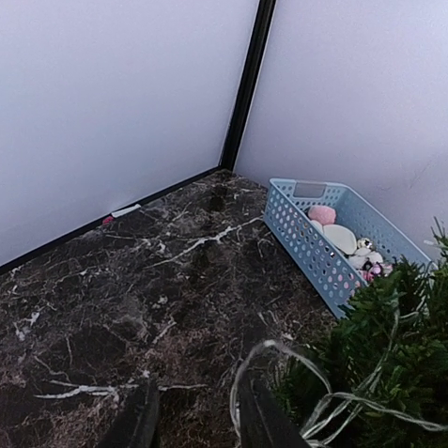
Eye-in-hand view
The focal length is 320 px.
1. From the tips of the fingers, how far forward along the approach axis is the blue basket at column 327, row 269? Round it. Tell me briefly.
The blue basket: 31 cm.
2. Shift needed to aim at the foliage, excluding any forward motion? Round it. Tell me briefly.
10 cm right and 0 cm down should do it.
3. Determine the left-right offset of the blue basket from the fingertips. Round it. Tell me briefly.
I'd say 19 cm right.
